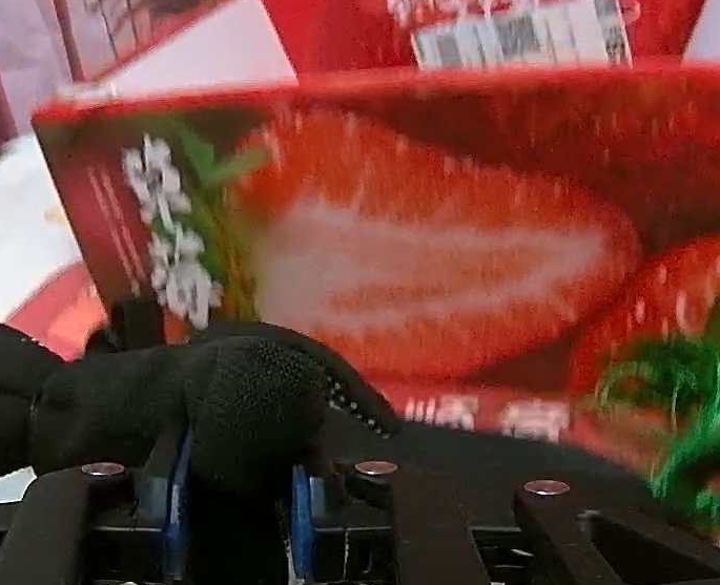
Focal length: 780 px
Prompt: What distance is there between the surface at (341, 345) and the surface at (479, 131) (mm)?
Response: 114mm.

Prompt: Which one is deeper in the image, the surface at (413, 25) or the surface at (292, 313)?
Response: The surface at (413, 25).

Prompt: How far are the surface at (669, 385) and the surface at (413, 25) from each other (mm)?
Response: 309mm.

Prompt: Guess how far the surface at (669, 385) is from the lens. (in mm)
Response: 276mm.

